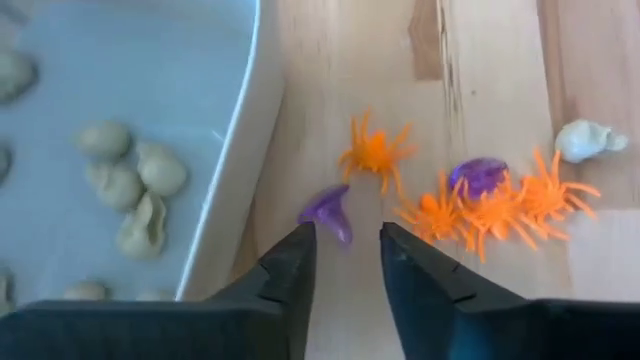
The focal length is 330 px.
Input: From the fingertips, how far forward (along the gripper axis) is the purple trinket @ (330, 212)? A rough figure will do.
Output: 2 cm along the approach axis.
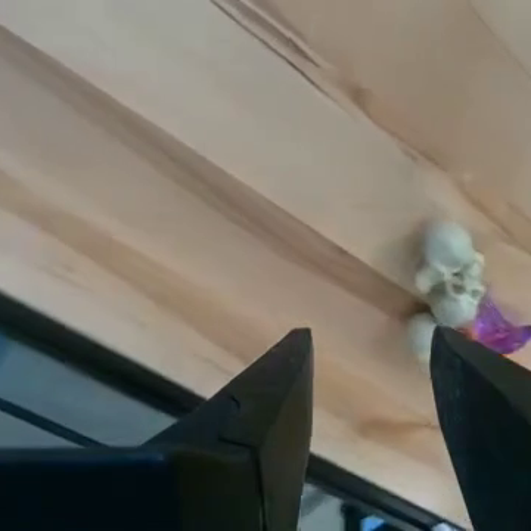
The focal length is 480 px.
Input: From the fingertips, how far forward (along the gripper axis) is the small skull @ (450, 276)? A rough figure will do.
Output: 5 cm along the approach axis.
